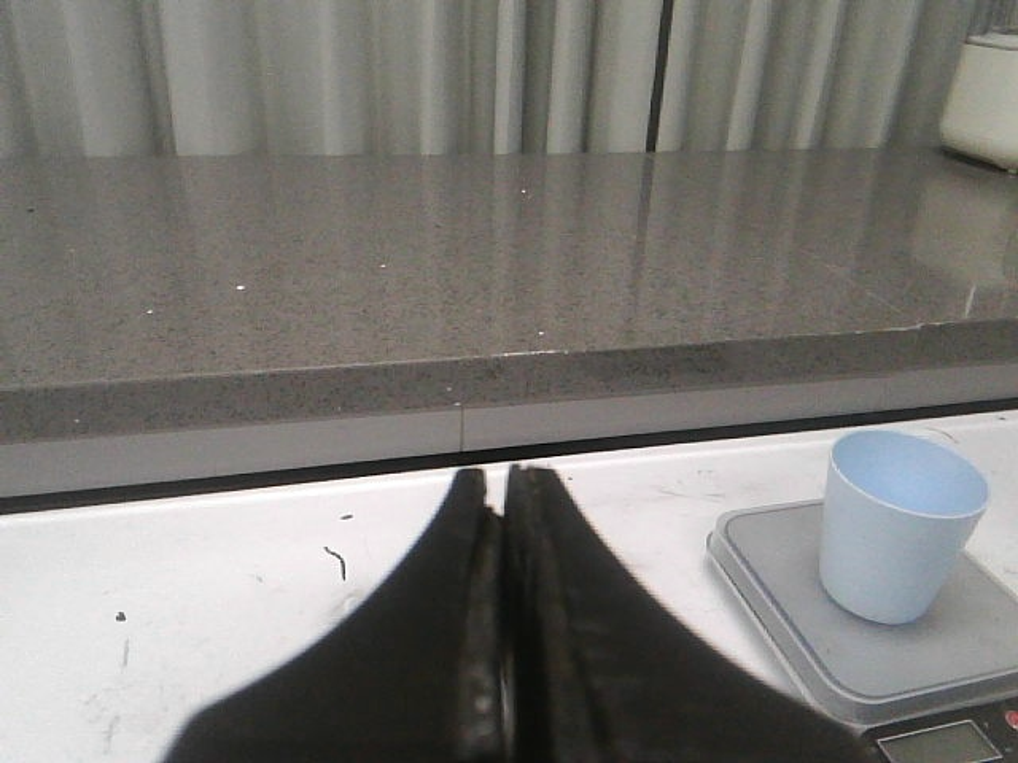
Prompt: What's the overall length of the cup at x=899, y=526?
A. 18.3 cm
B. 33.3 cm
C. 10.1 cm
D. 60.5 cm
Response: C.

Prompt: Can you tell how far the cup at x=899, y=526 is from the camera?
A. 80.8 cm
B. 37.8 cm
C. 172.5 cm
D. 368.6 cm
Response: B.

